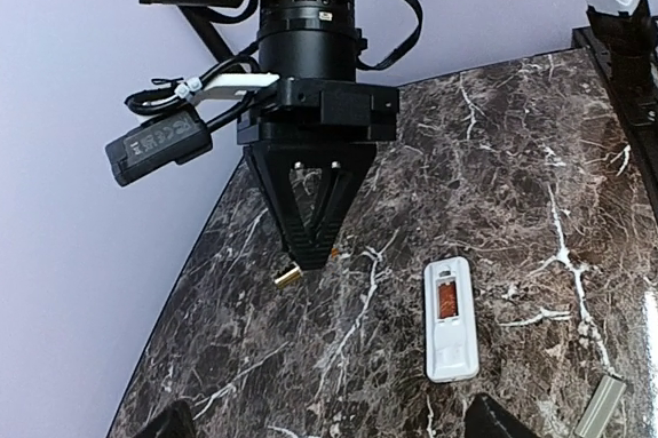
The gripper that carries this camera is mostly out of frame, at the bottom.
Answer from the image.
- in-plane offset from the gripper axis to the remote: right 224mm, down 153mm
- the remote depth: 236mm
